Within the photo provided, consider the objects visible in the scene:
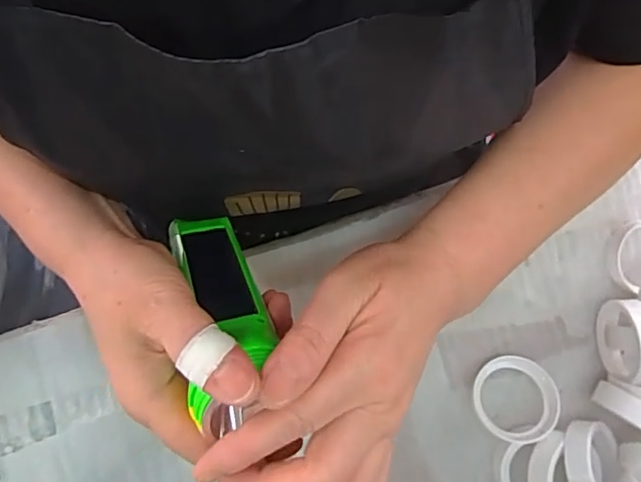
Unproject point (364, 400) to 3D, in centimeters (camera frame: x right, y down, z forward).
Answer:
(1.9, 6.7, 23.9)

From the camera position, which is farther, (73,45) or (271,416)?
(271,416)

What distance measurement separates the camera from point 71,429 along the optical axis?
0.372m

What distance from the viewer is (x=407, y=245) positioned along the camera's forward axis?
0.918ft

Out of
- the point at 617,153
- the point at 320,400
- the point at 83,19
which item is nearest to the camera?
the point at 83,19

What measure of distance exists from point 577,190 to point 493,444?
0.596 ft

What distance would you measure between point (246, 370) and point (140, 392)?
6.0 cm

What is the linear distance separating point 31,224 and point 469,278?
23.5cm

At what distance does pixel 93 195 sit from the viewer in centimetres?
30.5

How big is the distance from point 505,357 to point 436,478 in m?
0.092

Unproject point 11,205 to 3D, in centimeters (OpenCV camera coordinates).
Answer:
(-17.0, -2.0, 29.2)

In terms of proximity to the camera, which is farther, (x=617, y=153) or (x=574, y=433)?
(x=574, y=433)

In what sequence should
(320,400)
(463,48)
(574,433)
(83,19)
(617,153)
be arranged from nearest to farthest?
(83,19), (463,48), (320,400), (617,153), (574,433)

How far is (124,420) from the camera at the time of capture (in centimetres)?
37.4

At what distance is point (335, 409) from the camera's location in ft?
0.773

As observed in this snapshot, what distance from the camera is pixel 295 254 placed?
38.8 centimetres

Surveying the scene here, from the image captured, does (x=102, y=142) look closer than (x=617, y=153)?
Yes

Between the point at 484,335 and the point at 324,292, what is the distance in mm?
184

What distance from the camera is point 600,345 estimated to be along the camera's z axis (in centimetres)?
38.1

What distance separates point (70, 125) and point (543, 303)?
0.320m

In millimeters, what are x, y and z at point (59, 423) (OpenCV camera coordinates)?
(-176, 122, 372)

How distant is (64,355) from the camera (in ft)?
1.241

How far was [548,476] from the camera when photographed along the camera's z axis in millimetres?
349
